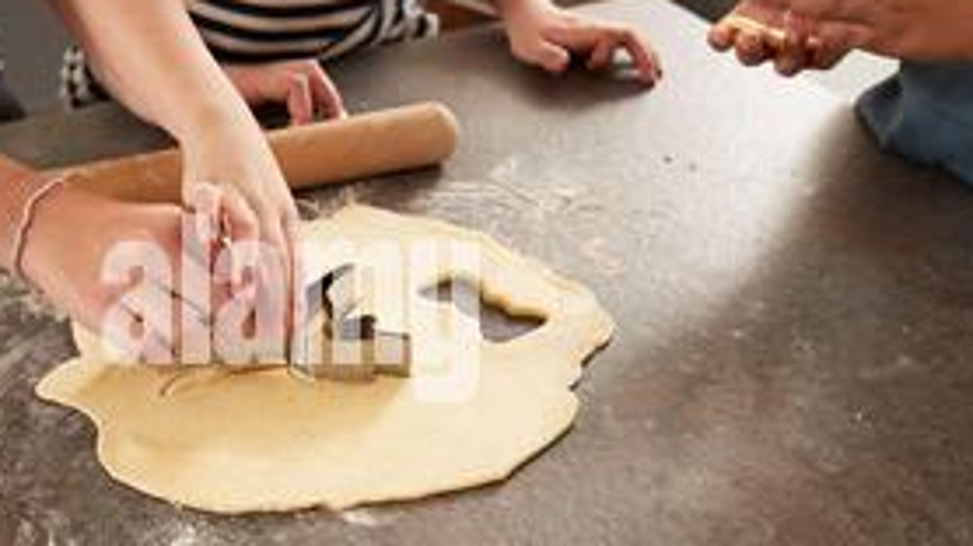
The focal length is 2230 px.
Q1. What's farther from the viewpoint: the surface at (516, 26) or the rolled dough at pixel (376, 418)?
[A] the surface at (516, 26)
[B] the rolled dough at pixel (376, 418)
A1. A

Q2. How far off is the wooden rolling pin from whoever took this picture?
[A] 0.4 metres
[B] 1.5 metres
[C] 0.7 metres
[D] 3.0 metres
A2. B

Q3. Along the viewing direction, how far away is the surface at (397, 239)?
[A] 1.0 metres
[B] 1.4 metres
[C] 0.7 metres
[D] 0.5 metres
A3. B

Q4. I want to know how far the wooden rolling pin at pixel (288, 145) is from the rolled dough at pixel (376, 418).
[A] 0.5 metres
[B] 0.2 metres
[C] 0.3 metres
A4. C

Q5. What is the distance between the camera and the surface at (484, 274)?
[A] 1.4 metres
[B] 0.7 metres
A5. A

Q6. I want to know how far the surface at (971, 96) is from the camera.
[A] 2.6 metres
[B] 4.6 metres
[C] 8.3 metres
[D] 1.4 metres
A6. D

